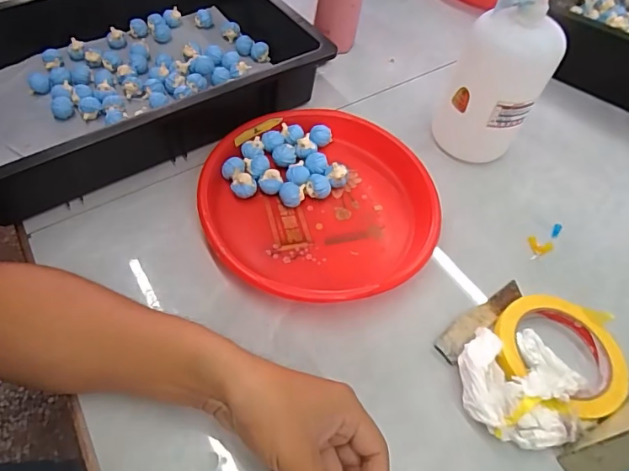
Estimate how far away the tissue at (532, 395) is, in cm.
39.7
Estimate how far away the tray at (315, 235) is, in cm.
52.8
